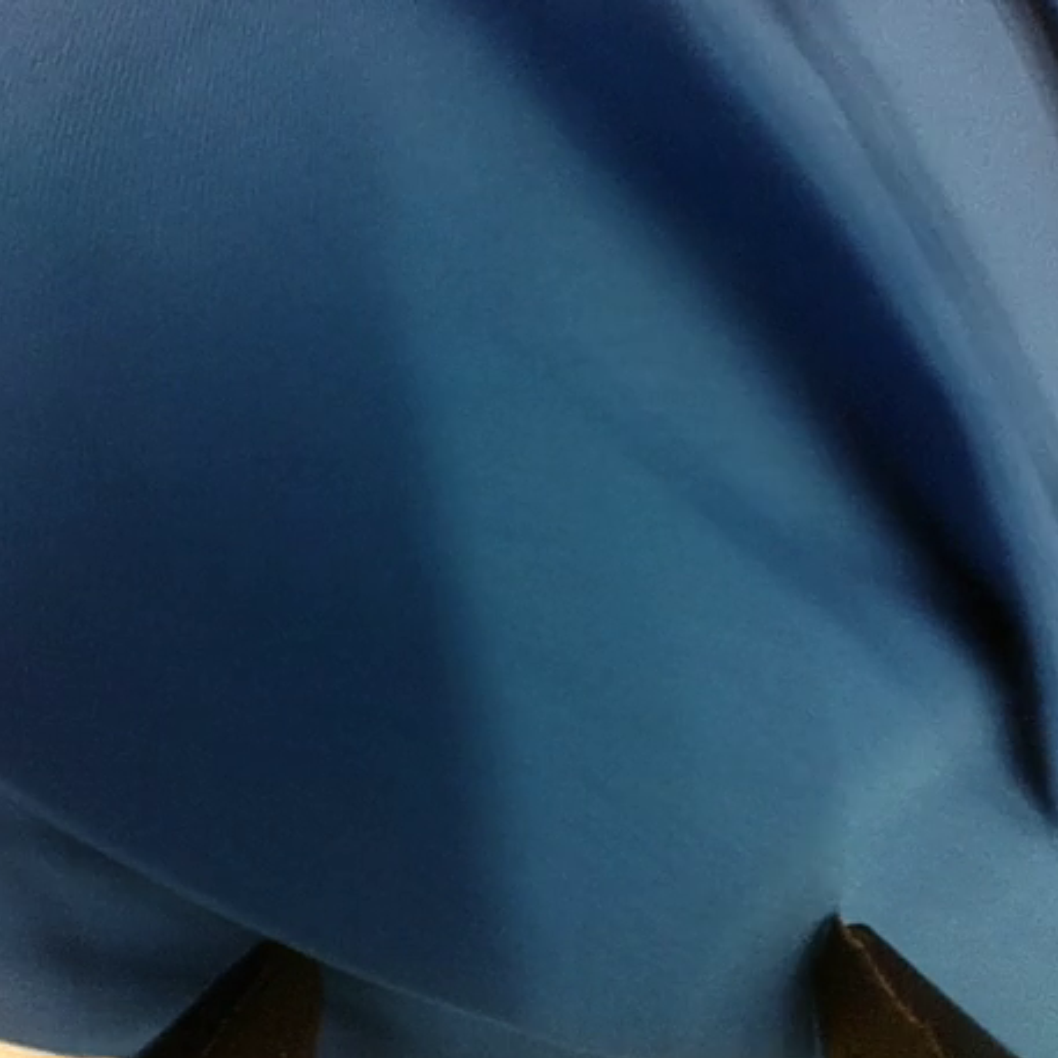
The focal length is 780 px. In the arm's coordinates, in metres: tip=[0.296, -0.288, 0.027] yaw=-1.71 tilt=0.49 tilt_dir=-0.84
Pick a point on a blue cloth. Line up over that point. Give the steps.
Blue cloth: at (517, 510)
Going straight down, the gripper lands at: (568, 977)
Error right in the picture ≈ -0.005 m
Error up in the picture ≈ 0.061 m
Picture right, in the arm's axes = (cos(yaw), sin(yaw)) = (cos(-1.71), sin(-1.71)) = (-0.139, -0.990)
Picture up, in the arm's axes = (-sin(yaw), cos(yaw)) = (0.990, -0.139)
Move = error right · picture right + error up · picture up = -0.005 · (-0.139, -0.990) + 0.061 · (0.990, -0.139) = (0.061, -0.004) m
New position = tip + move = (0.296, -0.288) + (0.061, -0.004) = (0.357, -0.292) m
Distance to move = √(0.061² + (-0.004)²) = 0.061 m
Lined up already (within 0.02 m)? 0.061 ≥ 0.02, so no
